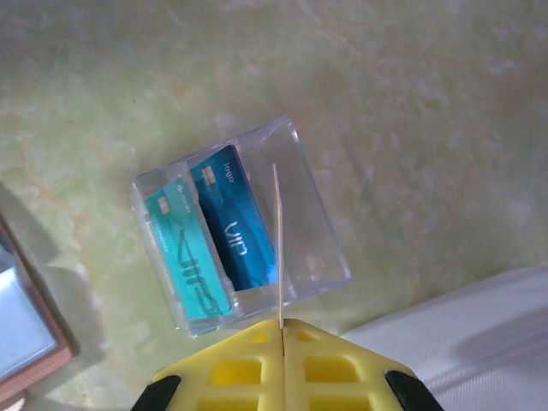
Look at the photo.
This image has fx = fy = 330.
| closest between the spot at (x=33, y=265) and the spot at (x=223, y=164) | The spot at (x=223, y=164). |
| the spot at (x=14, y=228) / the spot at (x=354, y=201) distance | 248 mm. |
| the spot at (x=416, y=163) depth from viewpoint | 267 mm. |
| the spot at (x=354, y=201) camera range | 260 mm. |
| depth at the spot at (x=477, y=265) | 267 mm. |
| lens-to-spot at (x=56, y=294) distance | 233 mm. |
